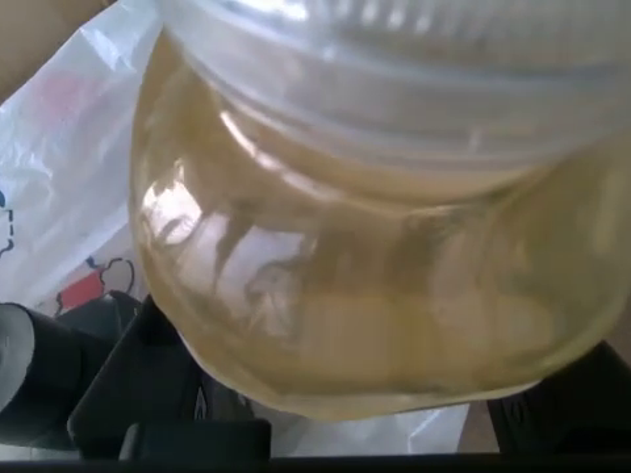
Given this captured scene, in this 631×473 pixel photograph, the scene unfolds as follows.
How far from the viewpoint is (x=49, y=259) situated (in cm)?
17.6

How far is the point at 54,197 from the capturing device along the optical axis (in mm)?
158

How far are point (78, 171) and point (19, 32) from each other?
0.374 meters

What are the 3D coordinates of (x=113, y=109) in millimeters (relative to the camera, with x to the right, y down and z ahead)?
(-71, -45, 149)

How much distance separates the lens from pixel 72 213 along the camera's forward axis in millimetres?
165

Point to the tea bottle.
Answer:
[392, 250]

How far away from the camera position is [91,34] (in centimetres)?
14.3

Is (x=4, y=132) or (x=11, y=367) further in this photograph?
(x=4, y=132)

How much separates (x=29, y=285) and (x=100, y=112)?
9.0 centimetres

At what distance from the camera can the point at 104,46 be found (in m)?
0.141

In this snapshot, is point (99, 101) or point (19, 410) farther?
point (99, 101)

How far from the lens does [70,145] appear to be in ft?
0.495

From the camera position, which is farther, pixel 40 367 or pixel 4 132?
pixel 4 132

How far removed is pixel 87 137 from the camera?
0.151 meters

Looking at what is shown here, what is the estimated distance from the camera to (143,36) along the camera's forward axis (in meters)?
0.143

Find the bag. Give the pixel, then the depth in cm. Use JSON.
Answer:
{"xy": [24, 184], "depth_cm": 15.1}

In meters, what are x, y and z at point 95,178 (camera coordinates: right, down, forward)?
(-0.083, -0.022, 0.160)

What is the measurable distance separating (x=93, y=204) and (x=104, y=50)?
5.8cm
